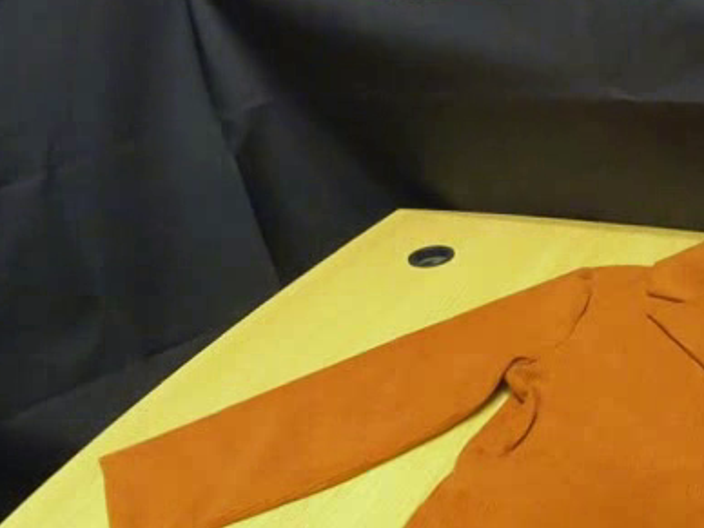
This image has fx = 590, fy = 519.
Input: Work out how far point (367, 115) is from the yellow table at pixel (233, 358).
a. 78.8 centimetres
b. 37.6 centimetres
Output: b
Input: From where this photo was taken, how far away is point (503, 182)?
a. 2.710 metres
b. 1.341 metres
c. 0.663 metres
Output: c
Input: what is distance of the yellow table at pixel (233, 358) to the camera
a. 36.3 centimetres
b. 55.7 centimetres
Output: b
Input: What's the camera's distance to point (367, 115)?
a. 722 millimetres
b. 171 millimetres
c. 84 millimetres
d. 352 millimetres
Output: a
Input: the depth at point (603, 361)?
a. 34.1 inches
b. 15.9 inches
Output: b
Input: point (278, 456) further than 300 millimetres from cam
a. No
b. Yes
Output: b
